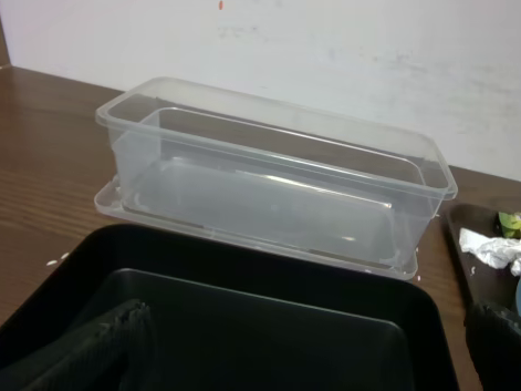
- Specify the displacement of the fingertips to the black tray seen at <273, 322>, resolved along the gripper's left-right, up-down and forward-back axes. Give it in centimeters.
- left 2.7 centimeters, then down 14.2 centimeters, then forward 13.6 centimeters
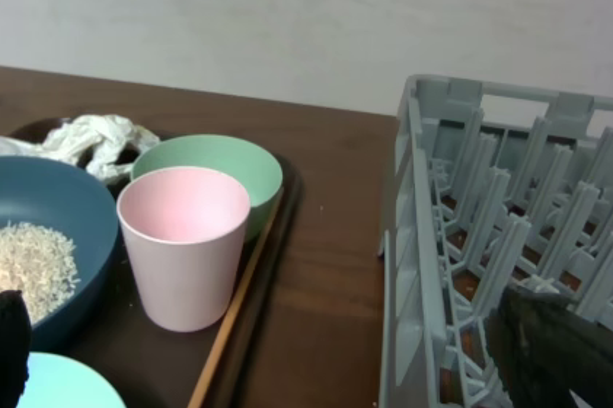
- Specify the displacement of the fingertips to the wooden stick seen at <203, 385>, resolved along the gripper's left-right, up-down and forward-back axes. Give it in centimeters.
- left 2.8 centimeters, then down 15.1 centimeters, then forward 11.2 centimeters
